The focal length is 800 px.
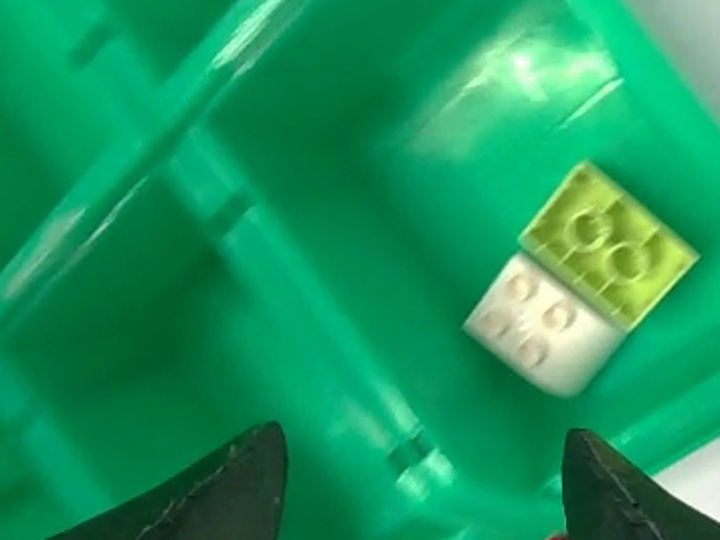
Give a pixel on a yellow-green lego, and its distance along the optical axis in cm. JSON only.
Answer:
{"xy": [605, 239], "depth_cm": 24.7}

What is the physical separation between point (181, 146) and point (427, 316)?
0.10m

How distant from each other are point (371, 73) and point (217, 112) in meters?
0.07

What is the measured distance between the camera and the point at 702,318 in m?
0.26

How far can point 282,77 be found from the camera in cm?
24.1

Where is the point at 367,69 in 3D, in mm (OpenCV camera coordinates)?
(3, -66, 273)

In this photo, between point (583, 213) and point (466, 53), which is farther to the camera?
point (466, 53)

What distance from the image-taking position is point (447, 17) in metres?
0.28

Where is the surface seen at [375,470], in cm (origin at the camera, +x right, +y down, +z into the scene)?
(0.6, 8.2, 32.3)

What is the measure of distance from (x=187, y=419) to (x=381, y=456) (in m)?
0.13

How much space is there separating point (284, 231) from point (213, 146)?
32 mm

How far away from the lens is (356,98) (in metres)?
0.29

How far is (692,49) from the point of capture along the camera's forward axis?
25.1 cm

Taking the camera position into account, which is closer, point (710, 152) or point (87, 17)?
point (710, 152)

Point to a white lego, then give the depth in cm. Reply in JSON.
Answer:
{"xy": [545, 324], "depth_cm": 26.1}

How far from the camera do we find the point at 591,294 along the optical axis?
0.830 feet

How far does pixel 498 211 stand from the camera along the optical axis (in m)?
0.28

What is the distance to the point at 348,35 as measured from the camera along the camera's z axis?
0.801 feet

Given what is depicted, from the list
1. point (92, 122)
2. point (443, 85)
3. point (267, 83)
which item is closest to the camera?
point (267, 83)
